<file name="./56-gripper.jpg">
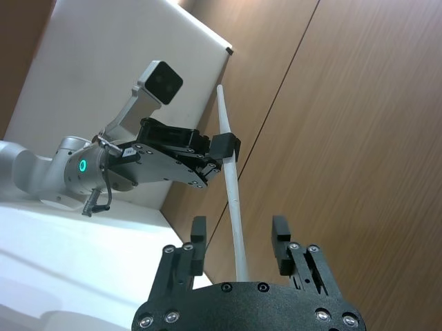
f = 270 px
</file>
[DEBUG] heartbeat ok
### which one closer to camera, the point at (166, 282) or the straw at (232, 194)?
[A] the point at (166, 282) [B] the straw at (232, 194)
A

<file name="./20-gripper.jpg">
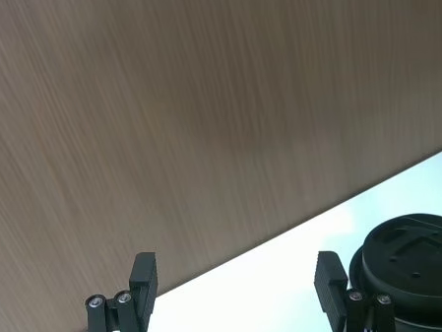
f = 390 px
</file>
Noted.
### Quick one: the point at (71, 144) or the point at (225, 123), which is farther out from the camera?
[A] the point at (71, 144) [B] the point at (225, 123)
B

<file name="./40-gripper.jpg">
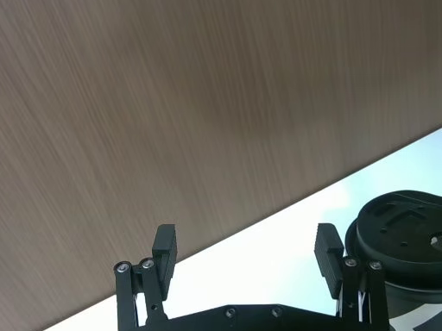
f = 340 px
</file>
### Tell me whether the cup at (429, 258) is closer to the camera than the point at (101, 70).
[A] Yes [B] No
A

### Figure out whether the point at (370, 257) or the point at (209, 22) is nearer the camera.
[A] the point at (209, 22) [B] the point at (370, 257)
B

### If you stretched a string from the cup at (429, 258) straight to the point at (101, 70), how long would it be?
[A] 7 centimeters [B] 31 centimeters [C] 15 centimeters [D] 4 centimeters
B

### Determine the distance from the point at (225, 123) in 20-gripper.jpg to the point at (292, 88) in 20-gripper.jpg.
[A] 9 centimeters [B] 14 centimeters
A

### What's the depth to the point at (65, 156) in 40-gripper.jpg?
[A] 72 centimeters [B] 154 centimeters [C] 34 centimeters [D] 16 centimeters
C

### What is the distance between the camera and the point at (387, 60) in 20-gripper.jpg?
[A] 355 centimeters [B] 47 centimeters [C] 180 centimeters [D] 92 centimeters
B

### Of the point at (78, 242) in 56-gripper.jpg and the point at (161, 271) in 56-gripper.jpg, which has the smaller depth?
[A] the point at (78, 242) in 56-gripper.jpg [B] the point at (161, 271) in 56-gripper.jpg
B

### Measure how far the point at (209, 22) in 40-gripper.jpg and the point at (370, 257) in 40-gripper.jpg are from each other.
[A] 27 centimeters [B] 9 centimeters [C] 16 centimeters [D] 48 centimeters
A

